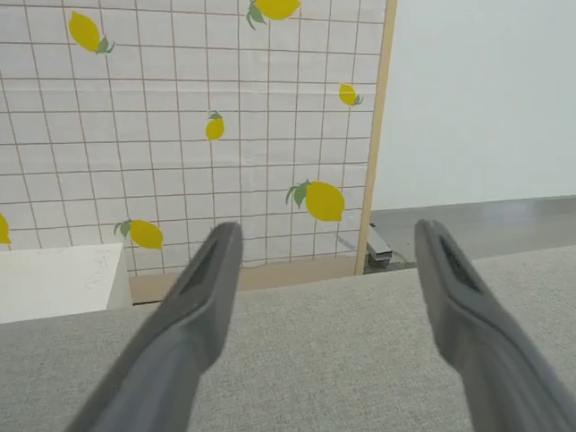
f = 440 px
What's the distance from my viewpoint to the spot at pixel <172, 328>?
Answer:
0.080 metres.
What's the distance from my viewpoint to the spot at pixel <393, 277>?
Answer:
0.373 metres.
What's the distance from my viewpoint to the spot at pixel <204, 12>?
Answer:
0.663 metres.
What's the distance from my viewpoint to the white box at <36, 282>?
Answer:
0.699 metres.
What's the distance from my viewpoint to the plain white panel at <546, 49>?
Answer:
1.024 metres.
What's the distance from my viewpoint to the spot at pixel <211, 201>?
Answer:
0.809 metres.
